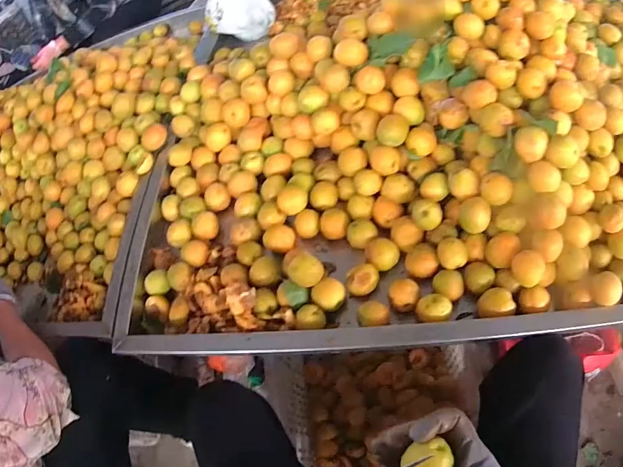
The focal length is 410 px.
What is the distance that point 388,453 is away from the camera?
31.2 centimetres

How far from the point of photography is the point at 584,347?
0.66 m

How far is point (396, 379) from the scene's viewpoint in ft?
2.54

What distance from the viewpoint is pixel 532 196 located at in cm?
51.3

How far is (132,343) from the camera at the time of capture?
21.71 inches

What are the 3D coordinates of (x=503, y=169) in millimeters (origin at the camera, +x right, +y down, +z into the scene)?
(260, -93, 512)

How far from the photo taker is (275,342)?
51.3 centimetres

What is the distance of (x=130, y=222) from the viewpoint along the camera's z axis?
0.67 m

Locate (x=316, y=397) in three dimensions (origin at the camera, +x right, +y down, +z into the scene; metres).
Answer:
(0.001, 0.348, 0.821)

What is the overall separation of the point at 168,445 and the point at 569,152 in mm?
1062

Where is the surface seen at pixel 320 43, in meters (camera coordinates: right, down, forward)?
(0.003, -0.326, 0.647)

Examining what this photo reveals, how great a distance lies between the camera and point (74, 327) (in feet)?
1.84

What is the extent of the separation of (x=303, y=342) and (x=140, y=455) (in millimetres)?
717

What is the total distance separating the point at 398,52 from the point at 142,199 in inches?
19.41

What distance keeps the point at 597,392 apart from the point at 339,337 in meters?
0.74

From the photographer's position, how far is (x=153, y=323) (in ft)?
1.96
